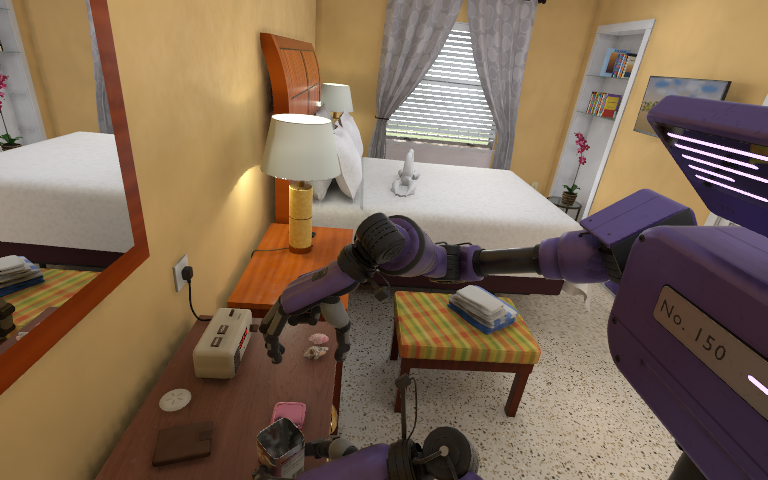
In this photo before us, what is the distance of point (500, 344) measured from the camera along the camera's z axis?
6.014 ft

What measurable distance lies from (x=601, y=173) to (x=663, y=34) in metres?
1.13

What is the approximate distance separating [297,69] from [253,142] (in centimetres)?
68.5

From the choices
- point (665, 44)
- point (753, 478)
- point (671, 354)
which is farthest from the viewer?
point (665, 44)

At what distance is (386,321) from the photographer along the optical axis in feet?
8.68

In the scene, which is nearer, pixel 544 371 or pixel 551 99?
pixel 544 371

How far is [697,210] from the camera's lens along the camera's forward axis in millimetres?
2543

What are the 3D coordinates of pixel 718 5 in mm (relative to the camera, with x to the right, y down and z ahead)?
(2138, -1499, 2501)

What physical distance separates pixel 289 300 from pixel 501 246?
187.8 cm

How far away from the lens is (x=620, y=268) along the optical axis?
842mm

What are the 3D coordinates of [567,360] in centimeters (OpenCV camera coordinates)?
(115.9, 76.1, 247.1)

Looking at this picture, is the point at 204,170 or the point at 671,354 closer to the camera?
the point at 671,354

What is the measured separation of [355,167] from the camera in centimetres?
239.7

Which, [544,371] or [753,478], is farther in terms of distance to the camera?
[544,371]

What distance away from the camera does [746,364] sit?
535mm

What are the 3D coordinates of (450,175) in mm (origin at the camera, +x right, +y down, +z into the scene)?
(547, -531, 3219)

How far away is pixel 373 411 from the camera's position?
1.96 metres

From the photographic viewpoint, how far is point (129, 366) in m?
0.92

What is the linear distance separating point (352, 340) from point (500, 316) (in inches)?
38.20

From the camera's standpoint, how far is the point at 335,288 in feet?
2.73

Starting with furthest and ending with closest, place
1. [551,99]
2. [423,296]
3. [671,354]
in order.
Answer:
1. [551,99]
2. [423,296]
3. [671,354]

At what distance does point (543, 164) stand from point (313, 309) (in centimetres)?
419.7

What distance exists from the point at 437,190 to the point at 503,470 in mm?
1745
